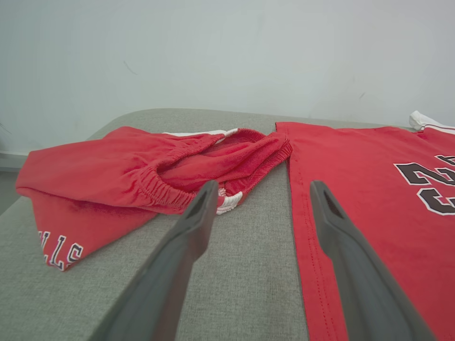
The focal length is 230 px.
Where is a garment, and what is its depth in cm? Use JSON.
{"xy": [98, 183], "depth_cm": 17.8}
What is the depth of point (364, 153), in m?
0.299
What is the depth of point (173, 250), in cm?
7.0
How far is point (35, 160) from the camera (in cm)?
21.1
